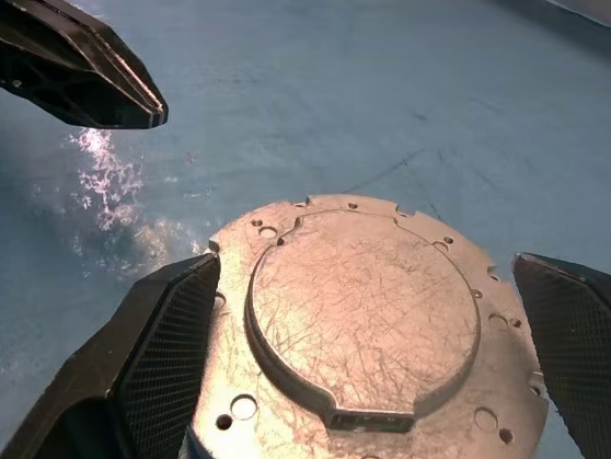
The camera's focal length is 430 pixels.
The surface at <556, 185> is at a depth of 9.2 inches.
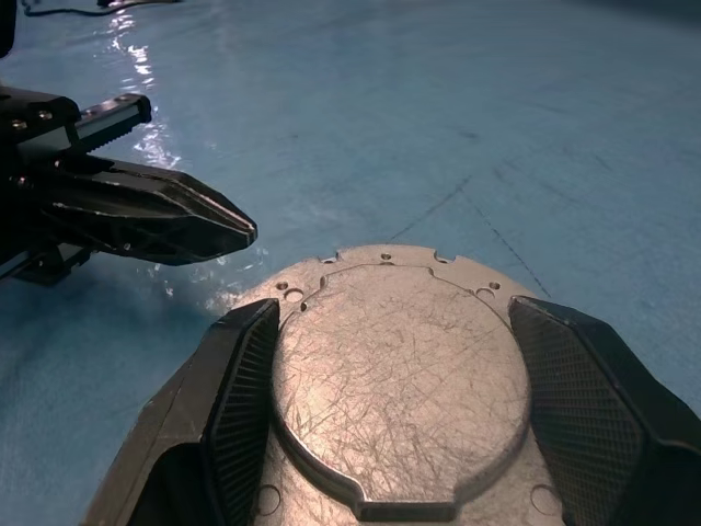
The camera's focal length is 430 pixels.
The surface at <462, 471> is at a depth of 2.9 inches.
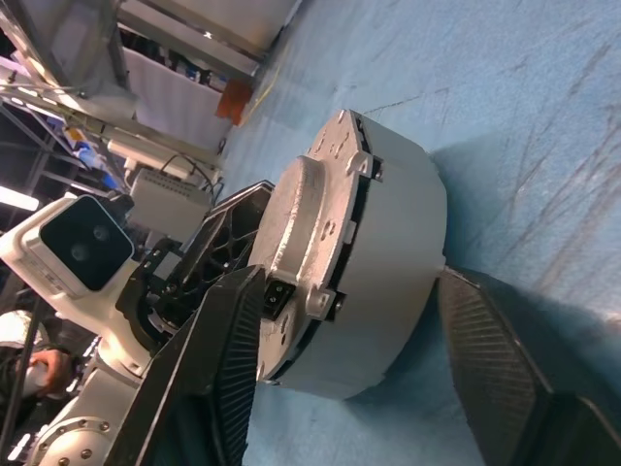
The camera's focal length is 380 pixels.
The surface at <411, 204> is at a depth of 4.0 inches.
